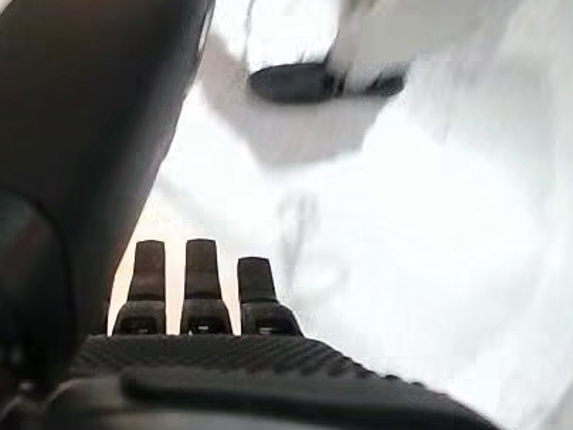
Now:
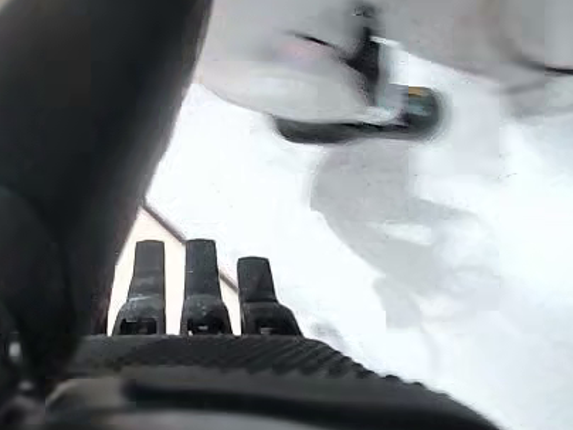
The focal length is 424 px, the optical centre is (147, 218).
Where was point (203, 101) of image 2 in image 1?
hidden
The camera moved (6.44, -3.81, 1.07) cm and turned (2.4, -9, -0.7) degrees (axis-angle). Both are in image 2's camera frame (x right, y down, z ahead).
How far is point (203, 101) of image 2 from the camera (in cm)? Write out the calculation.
Same point in image 1: hidden, so can't triangulate
Estimated depth ≈ 56.9 cm
